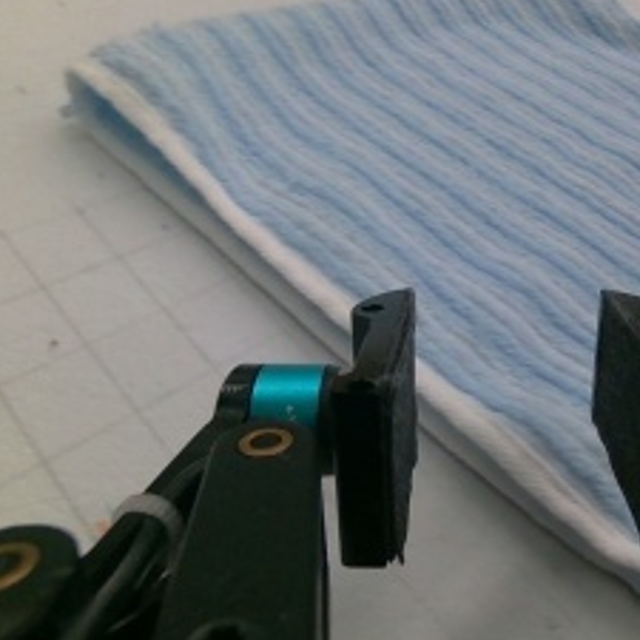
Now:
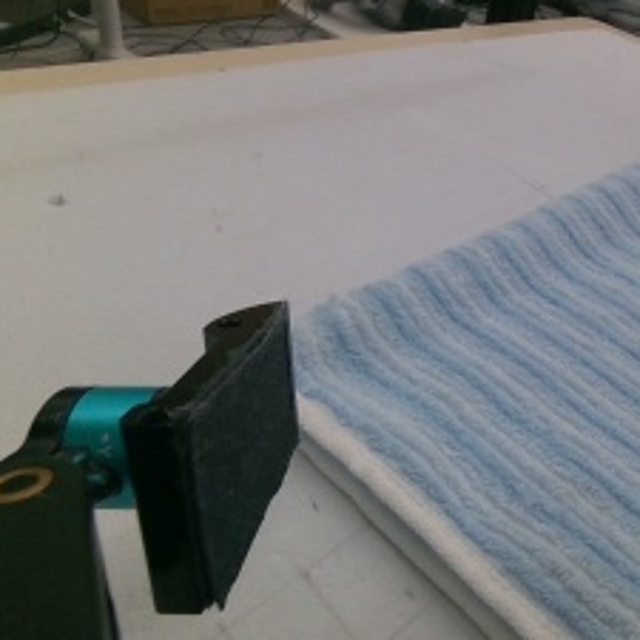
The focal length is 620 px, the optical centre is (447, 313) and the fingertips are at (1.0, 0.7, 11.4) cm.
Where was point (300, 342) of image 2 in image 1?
[140, 58]
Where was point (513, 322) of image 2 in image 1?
[327, 72]
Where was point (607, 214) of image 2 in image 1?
[446, 1]
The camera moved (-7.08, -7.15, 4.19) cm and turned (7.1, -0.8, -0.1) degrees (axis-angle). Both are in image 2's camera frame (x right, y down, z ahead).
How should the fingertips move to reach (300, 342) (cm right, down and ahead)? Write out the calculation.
Same point in image 1: (140, 58)
Lens distortion: small
With the camera's turn undone = (140, 58) rotated by (-7.1, 0.8, 0.1) degrees = (163, 145)
Parallax in y = 145 - 342 = -197 px
Pixels from centre = 145 - 313 = -168 px
Depth = (focal length * move down - pixels from centre * move ahead) / parallax = (620 * (-7.15) - (-168) * 4.19) / (-197) = (-4433 - (-703.92)) / (-197) = -3729.08 / (-197) = 18.9 cm
Right of the camera = (x - centre x) * depth / focal length = (300 - 447) * 18.9 / 620 = -4.5 cm
Down from the camera = (y - centre y) * depth / focal length = (342 - 313) * 18.9 / 620 = 0.9 cm
Offset = (right, down, depth) - fingertips = (-4.5, 0.9, 18.9) - (1.0, 0.7, 11.4) = (-5.5, 0.2, 7.5) cm
Is that point where the fingertips would close? no
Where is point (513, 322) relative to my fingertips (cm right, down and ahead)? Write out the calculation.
Same point in image 1: (327, 72)
Lens distortion: small
With the camera's turn undone = (327, 72) rotated by (-7.1, 0.8, 0.1) degrees = (341, 157)
Parallax in x = 341 - 513 = -172 px
Pixels from centre = 341 - 447 = -106 px
Depth = (focal length * move right - pixels from centre * move ahead) / parallax = (620 * (-7.08) - (-106) * 4.19) / (-172) = (-4389.6 - (-444.14)) / (-172) = -3945.46 / (-172) = 22.9 cm
Right of the camera = (x - centre x) * depth / focal length = (513 - 447) * 22.9 / 620 = 2.4 cm
Down from the camera = (y - centre y) * depth / focal length = (322 - 313) * 22.9 / 620 = 0.3 cm
Offset = (right, down, depth) - fingertips = (2.4, 0.3, 22.9) - (1.0, 0.7, 11.4) = (1.4, -0.4, 11.5) cm
Is that point where the fingertips would close? no
